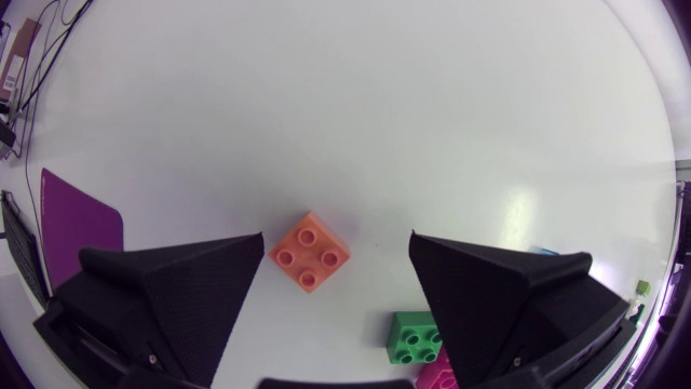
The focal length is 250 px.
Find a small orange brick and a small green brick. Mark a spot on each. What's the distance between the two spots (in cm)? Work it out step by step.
Small orange brick: at (309, 253), depth ≈ 12.0 cm
Small green brick: at (414, 338), depth ≈ 11.7 cm
Difference in the image plane ≈ 8.3 cm
Depth difference = 12.0 - 11.7 = 0.3 cm
Total distance = √(difference in the image plane² + depth difference²) = √(8.3² + 0.3²) = 8.3 cm
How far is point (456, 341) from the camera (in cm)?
6.4
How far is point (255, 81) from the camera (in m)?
0.144
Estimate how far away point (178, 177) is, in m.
0.143
